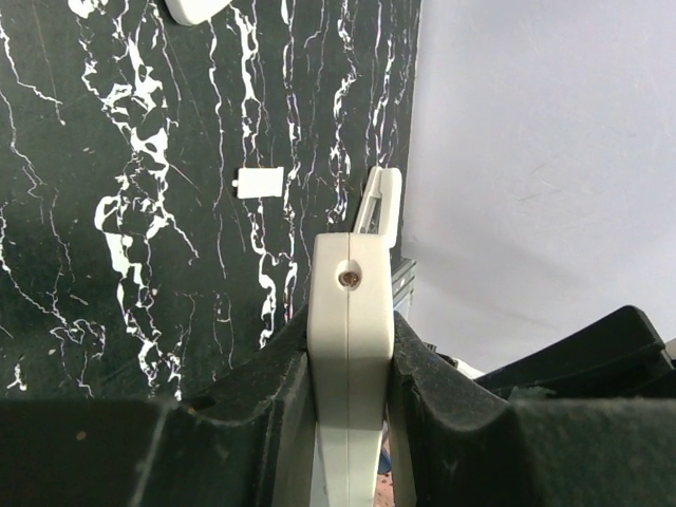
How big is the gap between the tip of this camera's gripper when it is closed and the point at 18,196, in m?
0.181

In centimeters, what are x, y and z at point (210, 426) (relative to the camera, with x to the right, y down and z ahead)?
(-1.2, 1.7, 4.4)

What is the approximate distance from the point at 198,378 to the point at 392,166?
0.424 metres

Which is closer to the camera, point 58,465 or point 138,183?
point 58,465

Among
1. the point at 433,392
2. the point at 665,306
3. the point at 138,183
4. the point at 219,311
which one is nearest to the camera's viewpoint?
the point at 433,392

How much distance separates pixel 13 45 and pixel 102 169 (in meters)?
0.070

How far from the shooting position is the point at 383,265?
11.3 centimetres

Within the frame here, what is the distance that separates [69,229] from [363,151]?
0.385 metres

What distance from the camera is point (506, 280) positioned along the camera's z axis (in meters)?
0.777

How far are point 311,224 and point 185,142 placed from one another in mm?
196

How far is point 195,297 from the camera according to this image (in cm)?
34.9

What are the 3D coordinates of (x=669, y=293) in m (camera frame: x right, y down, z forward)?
(0.498, 0.059, 0.658)

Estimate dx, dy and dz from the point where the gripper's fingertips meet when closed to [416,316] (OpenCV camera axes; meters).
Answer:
(0.150, 0.104, 0.739)

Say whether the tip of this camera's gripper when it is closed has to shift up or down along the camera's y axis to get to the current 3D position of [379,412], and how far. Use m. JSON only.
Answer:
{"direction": "down", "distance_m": 0.024}

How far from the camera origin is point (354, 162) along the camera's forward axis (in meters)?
0.551

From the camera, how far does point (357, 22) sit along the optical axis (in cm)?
49.1

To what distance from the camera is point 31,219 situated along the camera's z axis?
232 mm

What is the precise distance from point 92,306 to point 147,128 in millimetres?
111

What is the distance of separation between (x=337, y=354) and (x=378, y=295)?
0.055ft

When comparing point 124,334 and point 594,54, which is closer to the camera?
point 124,334

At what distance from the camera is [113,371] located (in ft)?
0.965

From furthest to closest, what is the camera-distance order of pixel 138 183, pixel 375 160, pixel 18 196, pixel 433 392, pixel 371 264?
pixel 375 160 > pixel 138 183 > pixel 18 196 > pixel 371 264 > pixel 433 392

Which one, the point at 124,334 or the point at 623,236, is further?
the point at 623,236

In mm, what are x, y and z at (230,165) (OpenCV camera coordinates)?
(-82, -68, 356)

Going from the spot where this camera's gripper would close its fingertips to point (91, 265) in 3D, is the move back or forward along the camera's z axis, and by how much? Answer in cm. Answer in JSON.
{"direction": "forward", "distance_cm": 11.7}

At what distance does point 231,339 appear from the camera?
40.1 cm

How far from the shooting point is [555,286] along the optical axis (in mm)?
739
